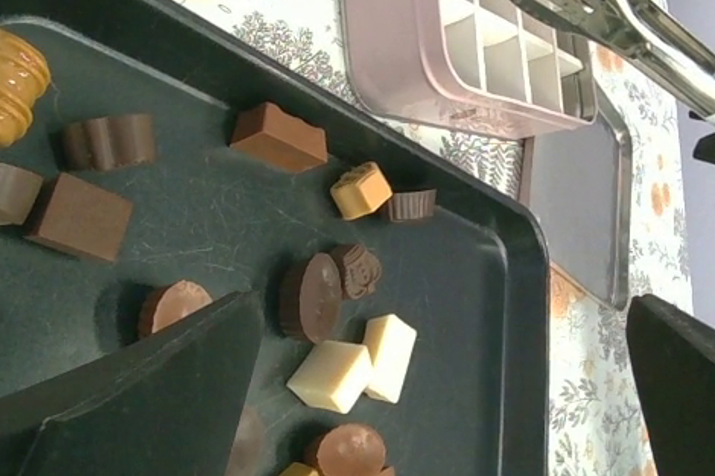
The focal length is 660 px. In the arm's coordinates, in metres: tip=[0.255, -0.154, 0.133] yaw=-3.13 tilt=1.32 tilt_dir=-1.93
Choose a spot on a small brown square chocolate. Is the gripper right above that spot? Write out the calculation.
Small brown square chocolate: pixel (85, 213)
Going straight down, the gripper lands at: (137, 330)
Error right in the picture ≈ -0.032 m
Error up in the picture ≈ 0.030 m
Picture right, in the arm's axes = (cos(yaw), sin(yaw)) = (cos(-3.13), sin(-3.13)) = (-1.000, -0.012)
Picture up, in the arm's axes = (-sin(yaw), cos(yaw)) = (0.012, -1.000)
Move = error right × picture right + error up × picture up = -0.032 × (-1.000, -0.012) + 0.030 × (0.012, -1.000) = (0.032, -0.030) m
New position = tip + move = (0.255, -0.154) + (0.032, -0.030) = (0.287, -0.184) m
Length of the move = √(0.032² + (-0.030)²) = 0.044 m
Lined up (within 0.02 m)? 0.044 ≥ 0.02, so no
